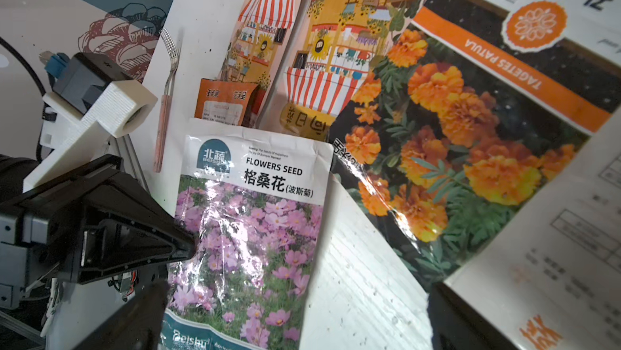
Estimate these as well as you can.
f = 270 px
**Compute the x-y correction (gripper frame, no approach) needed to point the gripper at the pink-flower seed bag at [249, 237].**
3.3cm left, then 5.9cm down

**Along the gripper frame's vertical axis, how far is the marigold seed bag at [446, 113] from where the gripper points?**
3.3cm up

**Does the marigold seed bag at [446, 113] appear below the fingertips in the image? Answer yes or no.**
no

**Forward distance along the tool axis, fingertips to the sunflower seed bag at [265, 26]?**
24.4cm

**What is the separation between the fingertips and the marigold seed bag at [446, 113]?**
12.5cm

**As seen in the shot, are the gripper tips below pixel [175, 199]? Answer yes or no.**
yes

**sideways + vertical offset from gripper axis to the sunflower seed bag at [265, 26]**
3.2cm left, then 6.3cm up

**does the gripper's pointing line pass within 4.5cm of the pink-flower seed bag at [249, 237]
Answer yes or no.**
no

